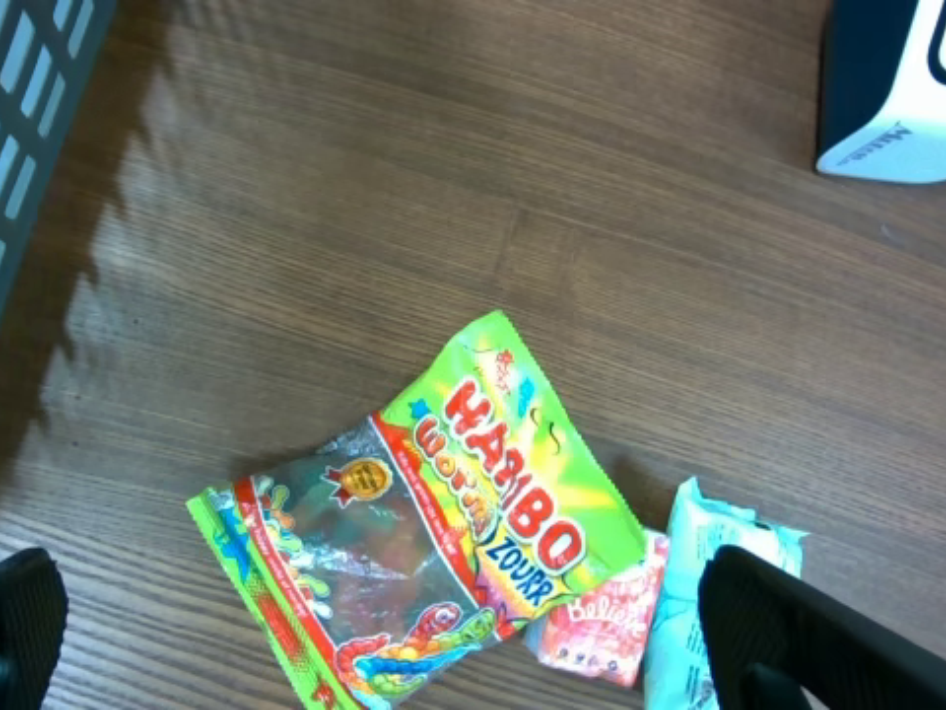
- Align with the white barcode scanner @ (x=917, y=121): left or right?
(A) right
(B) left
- (A)
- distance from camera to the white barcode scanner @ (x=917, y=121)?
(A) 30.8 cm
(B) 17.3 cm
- (A)
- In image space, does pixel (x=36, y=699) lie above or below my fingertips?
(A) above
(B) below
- (B)
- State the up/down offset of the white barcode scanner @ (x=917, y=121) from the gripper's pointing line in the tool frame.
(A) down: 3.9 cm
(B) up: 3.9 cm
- (B)
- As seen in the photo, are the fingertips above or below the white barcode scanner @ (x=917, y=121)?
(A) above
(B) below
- (B)
